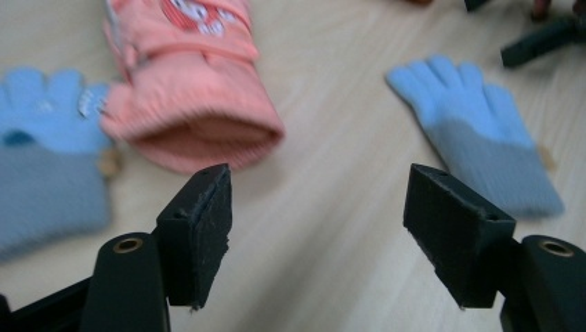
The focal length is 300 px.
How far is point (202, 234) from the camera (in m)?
0.072
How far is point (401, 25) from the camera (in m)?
0.267
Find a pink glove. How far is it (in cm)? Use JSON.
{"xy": [190, 109], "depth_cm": 13.7}
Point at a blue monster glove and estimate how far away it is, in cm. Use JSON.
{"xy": [54, 140], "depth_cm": 16.8}
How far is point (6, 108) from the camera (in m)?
0.179
